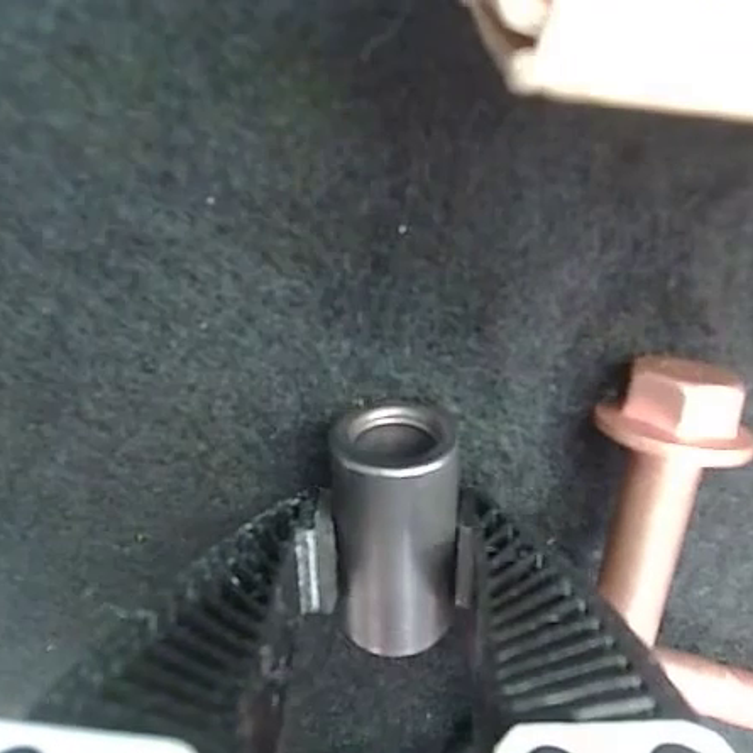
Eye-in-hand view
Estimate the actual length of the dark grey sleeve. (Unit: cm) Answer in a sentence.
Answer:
The longest measurement of the dark grey sleeve is around 4.0 centimeters.
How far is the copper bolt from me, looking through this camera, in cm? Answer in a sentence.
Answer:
The distance from the camera to the copper bolt is 10.8 centimeters.
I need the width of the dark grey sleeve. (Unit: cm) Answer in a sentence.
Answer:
The span of the dark grey sleeve from edge to edge is 1.7 centimeters.
